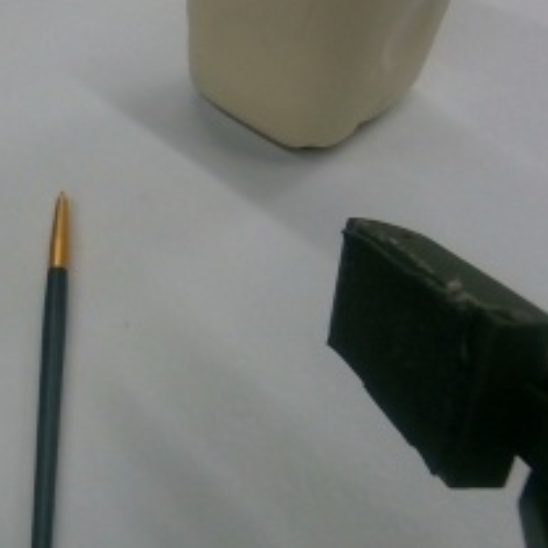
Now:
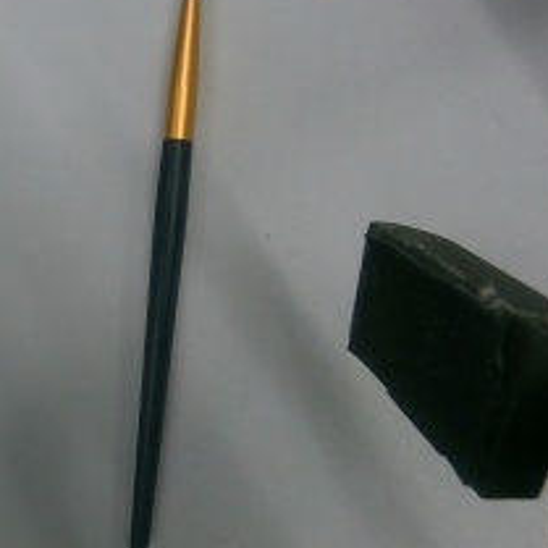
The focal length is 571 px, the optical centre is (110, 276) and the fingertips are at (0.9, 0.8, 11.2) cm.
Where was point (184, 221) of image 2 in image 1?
[66, 319]
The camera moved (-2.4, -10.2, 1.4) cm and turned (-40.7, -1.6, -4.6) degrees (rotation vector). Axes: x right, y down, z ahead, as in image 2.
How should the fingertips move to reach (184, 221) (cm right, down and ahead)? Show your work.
In image 1: (66, 319)
Lens distortion: small
Without the rotation = (66, 319) rotated by (40.7, 1.6, 4.6) degrees = (90, -148)
Disparity in y = -148 - 221 = -369 px
Pixels from centre = -148 - 276 = -424 px
Depth = (focal length · move down - pixels from centre · move ahead) / disparity = (571 · (-10.2) - (-424) · 1.4) / (-369) = (-5824.2 - (-593.6)) / (-369) = -5230.6 / (-369) = 14.2 cm
Right of the camera = (x - centre x) · depth / focal length = (184 - 110) · 14.2 / 571 = 1.8 cm
Down from the camera = (y - centre y) · depth / focal length = (221 - 276) · 14.2 / 571 = -1.4 cm
Offset = (right, down, depth) - fingertips = (1.8, -1.4, 14.2) - (0.9, 0.8, 11.2) = (0.9, -2.2, 3.0) cm
Between the fingers? no
